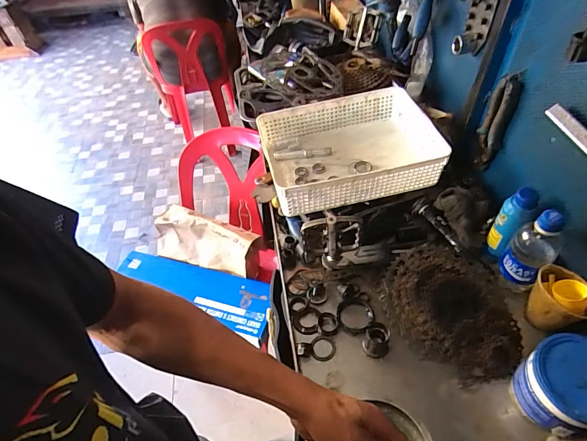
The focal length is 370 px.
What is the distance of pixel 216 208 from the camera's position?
1.993m

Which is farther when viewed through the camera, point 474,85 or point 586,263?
point 474,85

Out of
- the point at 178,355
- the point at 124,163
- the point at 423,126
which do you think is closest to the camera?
the point at 178,355

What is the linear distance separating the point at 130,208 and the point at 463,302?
6.199ft

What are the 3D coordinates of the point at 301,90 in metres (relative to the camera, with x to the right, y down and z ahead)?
(0.019, -0.297, 0.840)

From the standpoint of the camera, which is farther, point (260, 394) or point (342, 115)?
point (342, 115)

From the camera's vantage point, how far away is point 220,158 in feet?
3.764

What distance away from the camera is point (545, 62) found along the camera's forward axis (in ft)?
1.763

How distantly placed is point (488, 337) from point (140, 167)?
208.1 centimetres

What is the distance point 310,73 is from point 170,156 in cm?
153.1

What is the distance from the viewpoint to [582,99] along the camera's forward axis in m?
0.462

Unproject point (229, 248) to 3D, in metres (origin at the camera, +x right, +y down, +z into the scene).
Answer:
(-0.188, 0.083, 1.072)

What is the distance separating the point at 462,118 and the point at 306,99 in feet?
1.090

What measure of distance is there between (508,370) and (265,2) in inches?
59.41

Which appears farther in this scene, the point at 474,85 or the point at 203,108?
the point at 203,108

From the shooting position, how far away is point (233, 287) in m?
1.071

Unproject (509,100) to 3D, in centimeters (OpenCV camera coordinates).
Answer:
(35.0, -19.4, 59.0)

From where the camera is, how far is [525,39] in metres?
0.560

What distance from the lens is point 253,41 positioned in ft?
4.118

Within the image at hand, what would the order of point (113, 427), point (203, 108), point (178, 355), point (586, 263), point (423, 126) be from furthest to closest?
1. point (203, 108)
2. point (423, 126)
3. point (586, 263)
4. point (178, 355)
5. point (113, 427)

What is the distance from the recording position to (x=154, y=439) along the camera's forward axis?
1.120 feet

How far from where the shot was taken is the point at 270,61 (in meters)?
0.936

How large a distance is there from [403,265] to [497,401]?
232mm
